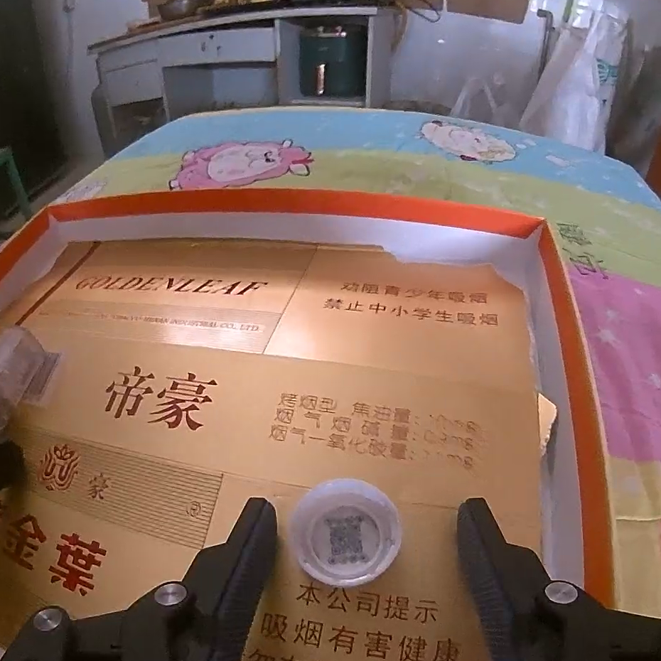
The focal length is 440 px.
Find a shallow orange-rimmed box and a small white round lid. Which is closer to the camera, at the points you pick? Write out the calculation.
Shallow orange-rimmed box: pixel (431, 230), depth ≈ 19.9 cm
Small white round lid: pixel (344, 529), depth ≈ 11.6 cm
Depths: 11.6 < 19.9
Closer: small white round lid
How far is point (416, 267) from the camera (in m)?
0.203
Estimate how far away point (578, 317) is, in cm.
14.4
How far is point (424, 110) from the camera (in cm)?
149.7
